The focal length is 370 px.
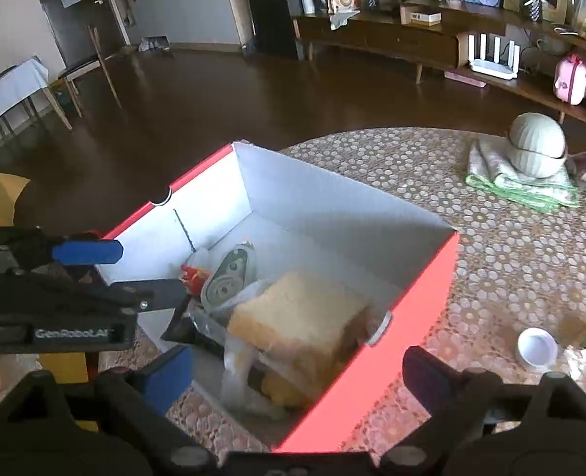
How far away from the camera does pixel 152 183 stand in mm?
1658

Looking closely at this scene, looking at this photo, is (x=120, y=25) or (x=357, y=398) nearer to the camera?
(x=357, y=398)

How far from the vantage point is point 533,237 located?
0.372 meters

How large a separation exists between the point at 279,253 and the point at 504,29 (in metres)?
1.686

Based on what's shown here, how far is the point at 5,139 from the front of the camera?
301.5 cm

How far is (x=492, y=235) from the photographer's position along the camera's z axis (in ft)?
1.274

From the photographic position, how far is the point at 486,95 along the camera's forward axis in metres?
1.653

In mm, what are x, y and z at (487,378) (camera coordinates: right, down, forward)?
(52, 36, 83)

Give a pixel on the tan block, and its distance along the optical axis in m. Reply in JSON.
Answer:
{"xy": [302, 317], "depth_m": 0.259}

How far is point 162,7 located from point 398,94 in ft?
10.117

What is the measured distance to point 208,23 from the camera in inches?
114.35

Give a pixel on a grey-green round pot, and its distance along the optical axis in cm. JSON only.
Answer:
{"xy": [536, 147], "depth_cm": 39.1}

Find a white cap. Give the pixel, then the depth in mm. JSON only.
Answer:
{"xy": [538, 347], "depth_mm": 273}

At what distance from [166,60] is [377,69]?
7.830 ft

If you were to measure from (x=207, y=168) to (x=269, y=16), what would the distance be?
7.976ft

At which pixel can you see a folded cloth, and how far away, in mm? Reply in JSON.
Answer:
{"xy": [525, 185], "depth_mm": 420}

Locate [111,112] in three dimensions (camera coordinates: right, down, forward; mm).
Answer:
(-1479, -1044, 2627)

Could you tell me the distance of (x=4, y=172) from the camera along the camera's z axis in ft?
8.056

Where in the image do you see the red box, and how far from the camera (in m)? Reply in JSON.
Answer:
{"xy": [385, 351], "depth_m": 0.241}

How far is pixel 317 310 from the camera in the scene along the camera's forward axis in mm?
268

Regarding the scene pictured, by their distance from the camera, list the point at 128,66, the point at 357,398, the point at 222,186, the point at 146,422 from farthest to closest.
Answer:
the point at 128,66, the point at 222,186, the point at 357,398, the point at 146,422

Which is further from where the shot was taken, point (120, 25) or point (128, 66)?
point (120, 25)
